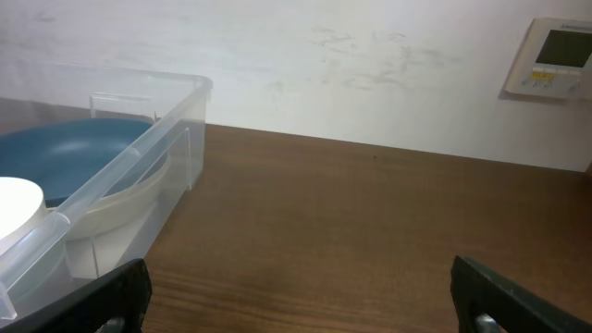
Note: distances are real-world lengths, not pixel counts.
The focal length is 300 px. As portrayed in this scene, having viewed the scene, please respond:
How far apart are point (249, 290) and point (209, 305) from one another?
38 mm

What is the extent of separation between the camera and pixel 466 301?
0.086 m

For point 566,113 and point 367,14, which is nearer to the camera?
point 367,14

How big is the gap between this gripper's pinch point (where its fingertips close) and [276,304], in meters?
0.204

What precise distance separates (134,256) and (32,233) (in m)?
0.174

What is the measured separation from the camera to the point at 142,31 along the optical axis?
565 millimetres

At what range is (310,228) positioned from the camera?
372 millimetres

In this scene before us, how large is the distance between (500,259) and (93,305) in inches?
16.53

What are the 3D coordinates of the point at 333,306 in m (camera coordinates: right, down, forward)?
(0.038, 0.132, 0.279)

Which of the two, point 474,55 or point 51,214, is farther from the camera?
point 474,55

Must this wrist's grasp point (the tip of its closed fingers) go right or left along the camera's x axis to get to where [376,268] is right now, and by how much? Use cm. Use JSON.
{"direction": "right", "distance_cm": 9.0}

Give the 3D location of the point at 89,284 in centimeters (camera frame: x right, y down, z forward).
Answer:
(-5.1, 3.0, 7.5)

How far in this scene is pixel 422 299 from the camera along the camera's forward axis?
296 mm

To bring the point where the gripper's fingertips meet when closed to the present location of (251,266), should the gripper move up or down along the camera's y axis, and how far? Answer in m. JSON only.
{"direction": "down", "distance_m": 0.071}

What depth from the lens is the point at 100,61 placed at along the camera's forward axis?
1.971 feet

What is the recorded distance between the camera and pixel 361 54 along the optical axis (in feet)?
1.792

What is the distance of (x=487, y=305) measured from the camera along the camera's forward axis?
0.076 m

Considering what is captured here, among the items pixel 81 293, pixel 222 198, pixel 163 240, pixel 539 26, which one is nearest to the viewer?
pixel 81 293

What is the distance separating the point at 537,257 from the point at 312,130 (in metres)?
0.413

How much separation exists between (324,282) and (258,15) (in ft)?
1.503

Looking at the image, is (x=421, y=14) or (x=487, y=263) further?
(x=421, y=14)

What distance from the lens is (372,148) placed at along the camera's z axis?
60.4 cm

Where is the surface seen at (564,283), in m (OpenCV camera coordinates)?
(0.304, 0.132, 0.333)

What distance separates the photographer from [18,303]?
132mm

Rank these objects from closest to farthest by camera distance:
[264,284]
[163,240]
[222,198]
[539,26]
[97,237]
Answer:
[97,237], [264,284], [163,240], [222,198], [539,26]

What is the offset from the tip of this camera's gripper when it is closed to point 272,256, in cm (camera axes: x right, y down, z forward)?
(-2.3, 6.4, 23.2)

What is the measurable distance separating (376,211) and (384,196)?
0.142 feet
